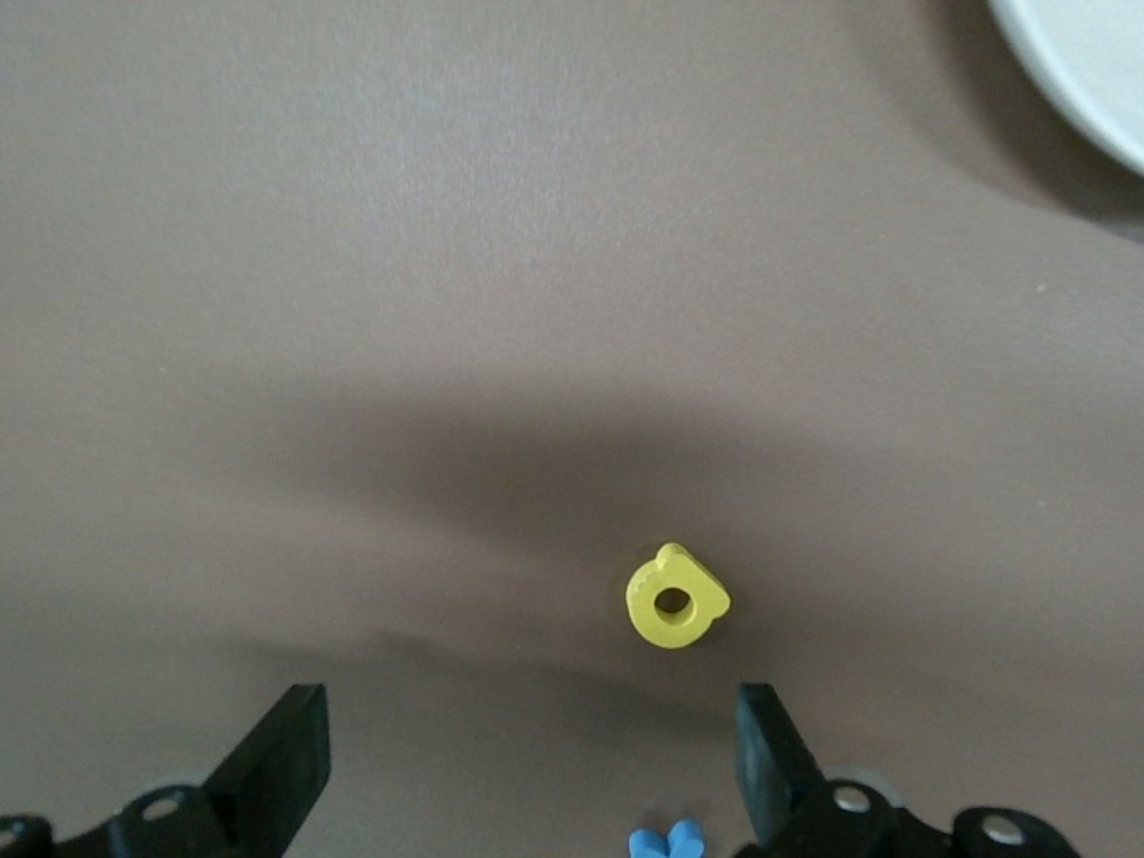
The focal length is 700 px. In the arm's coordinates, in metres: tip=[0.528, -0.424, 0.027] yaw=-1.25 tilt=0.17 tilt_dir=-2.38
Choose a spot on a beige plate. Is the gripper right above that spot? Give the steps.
Beige plate: pixel (1091, 72)
Going straight down, the gripper lands at: (532, 625)
Gap right in the picture ~ 0.140 m
Gap up in the picture ~ 0.143 m
Picture right, in the arm's axes = (cos(yaw), sin(yaw)) = (cos(-1.25), sin(-1.25)) = (0.315, -0.949)
Picture up, in the arm's axes = (-sin(yaw), cos(yaw)) = (0.949, 0.315)
Move = gap right * picture right + gap up * picture up = 0.140 * (0.315, -0.949) + 0.143 * (0.949, 0.315) = (0.180, -0.088) m
Target = tip + move = (0.528, -0.424) + (0.180, -0.088) = (0.708, -0.512) m
Length of the move = sqrt(0.180**2 + (-0.088)**2) = 0.200 m
Lined up (within 0.02 m)? 0.200 >= 0.02, so no
